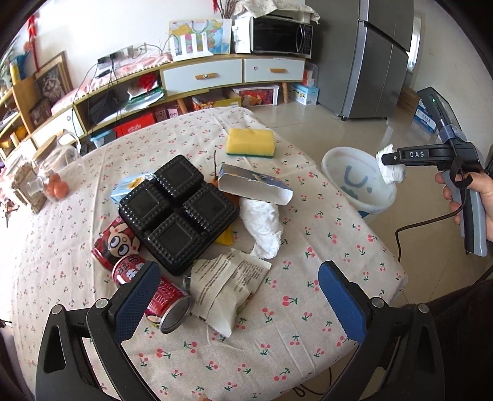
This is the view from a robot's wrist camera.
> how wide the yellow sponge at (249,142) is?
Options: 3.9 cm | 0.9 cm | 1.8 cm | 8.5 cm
8.5 cm
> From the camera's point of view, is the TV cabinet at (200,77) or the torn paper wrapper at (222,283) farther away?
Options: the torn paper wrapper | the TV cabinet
the TV cabinet
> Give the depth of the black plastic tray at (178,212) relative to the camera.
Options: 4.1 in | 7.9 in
7.9 in
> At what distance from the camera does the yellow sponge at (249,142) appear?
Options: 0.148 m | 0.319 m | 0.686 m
0.319 m
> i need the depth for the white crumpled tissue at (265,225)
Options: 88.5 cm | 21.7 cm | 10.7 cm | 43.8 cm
21.7 cm
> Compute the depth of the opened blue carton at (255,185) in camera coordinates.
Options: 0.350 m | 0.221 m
0.221 m
